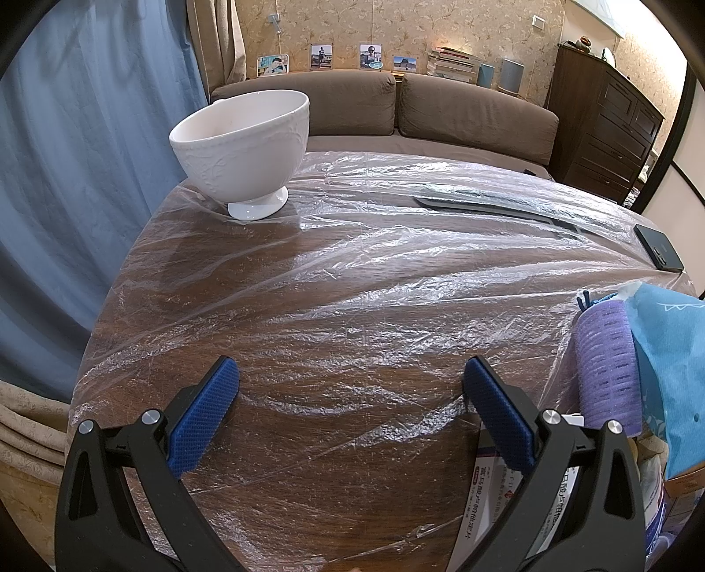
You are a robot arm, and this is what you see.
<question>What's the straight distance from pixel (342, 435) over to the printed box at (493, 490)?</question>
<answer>approximately 70 mm</answer>
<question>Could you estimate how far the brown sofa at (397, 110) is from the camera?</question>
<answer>approximately 1147 mm</answer>
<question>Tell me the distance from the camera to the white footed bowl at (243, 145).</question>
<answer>approximately 110 mm</answer>
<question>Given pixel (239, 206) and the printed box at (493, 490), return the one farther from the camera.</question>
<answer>pixel (239, 206)</answer>
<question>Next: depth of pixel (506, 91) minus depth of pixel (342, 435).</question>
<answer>approximately 994 mm</answer>
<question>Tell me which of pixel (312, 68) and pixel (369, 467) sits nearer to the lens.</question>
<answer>pixel (369, 467)</answer>
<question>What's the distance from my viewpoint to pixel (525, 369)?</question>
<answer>approximately 108 mm</answer>
